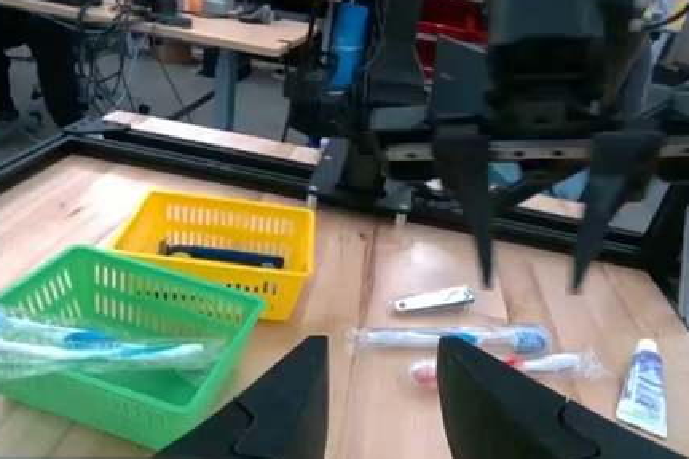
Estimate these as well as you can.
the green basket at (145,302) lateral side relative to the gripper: left
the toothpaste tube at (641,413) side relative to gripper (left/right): right
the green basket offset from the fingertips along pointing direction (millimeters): 254
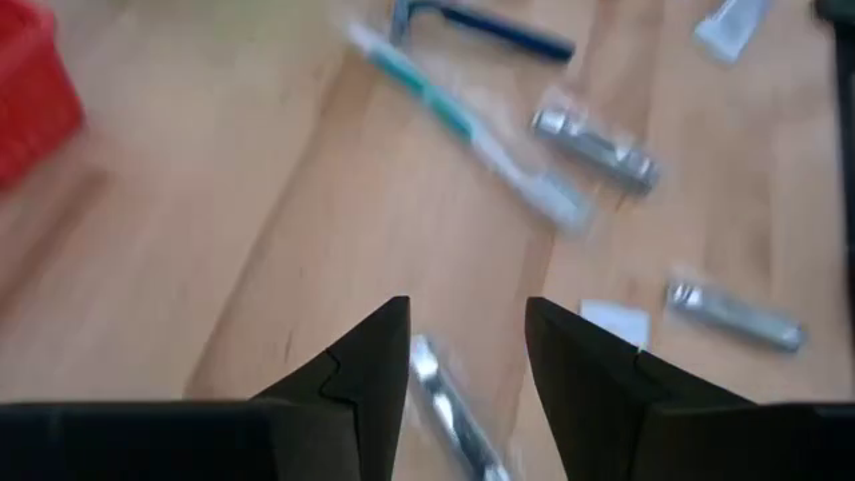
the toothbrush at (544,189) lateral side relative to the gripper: right
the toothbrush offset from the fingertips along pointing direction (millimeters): 131
